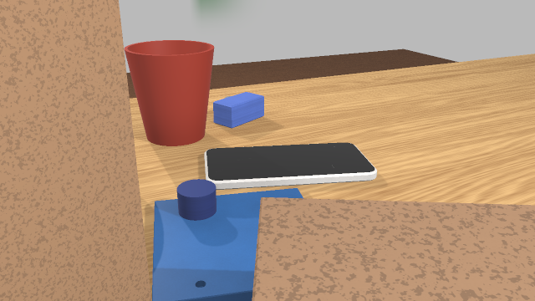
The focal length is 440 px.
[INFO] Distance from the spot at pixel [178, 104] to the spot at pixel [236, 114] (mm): 85 mm
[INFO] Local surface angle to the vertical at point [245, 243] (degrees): 90°
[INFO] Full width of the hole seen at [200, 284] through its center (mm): 6 mm
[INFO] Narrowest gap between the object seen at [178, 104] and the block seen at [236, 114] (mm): 19 mm
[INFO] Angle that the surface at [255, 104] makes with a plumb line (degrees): 1°
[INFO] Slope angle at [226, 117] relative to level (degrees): 90°
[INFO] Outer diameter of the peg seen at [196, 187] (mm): 26 mm
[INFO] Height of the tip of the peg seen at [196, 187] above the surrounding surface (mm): 18 mm
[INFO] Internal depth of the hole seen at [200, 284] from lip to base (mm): 4 mm
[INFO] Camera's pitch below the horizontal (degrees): 23°
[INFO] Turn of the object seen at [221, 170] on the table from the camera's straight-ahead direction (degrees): 80°
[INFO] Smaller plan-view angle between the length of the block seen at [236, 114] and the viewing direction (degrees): 38°
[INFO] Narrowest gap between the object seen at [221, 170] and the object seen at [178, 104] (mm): 36 mm
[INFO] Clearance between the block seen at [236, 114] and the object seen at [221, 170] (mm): 69 mm
